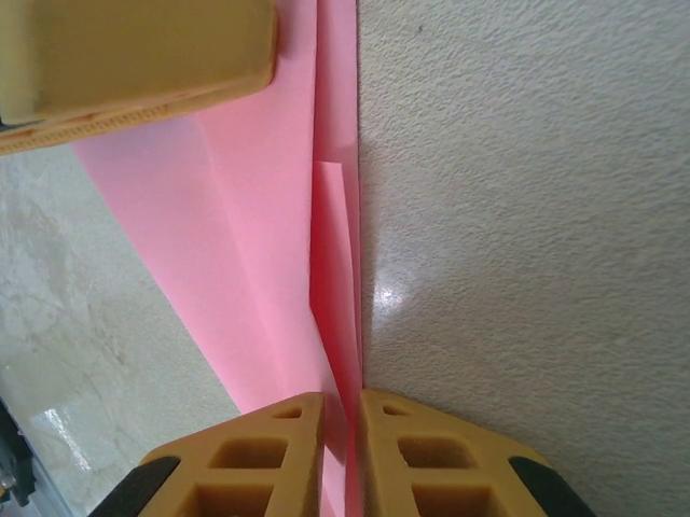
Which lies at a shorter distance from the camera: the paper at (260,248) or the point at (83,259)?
paper at (260,248)
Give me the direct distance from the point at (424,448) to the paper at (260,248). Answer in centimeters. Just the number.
6
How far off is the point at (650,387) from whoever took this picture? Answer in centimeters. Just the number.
6
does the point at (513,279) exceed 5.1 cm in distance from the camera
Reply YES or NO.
YES
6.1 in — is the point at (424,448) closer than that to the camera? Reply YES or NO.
YES
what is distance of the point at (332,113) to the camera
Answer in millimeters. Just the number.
79
